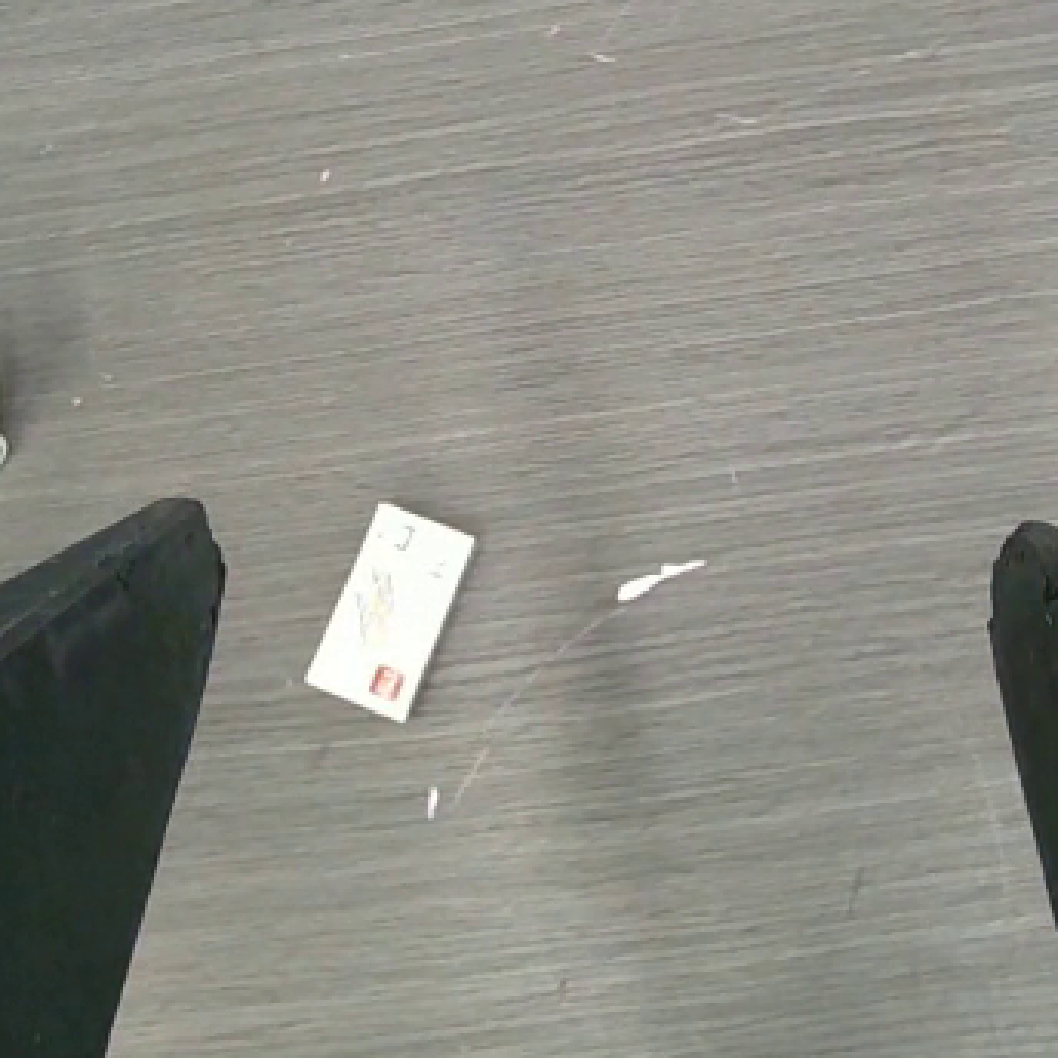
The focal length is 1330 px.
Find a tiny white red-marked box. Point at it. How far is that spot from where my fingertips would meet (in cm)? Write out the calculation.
Where the fingertips would meet: at (595, 546), depth ≈ 14.9 cm
Tiny white red-marked box: at (410, 561), depth ≈ 37.3 cm
Ahead = object depth − fingertip depth = 37.3 − 14.9 = 22.4 cm
Right of the fingertips ≈ -5.6 cm
Down from the fingertips ≈ 2.9 cm
Distance = √(ahead² + right² + down²) = √(22.4² + (-5.6)² + 2.9²) = 23.3 cm
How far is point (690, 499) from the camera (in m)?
0.390
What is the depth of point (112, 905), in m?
0.121
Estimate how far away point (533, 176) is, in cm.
41.6
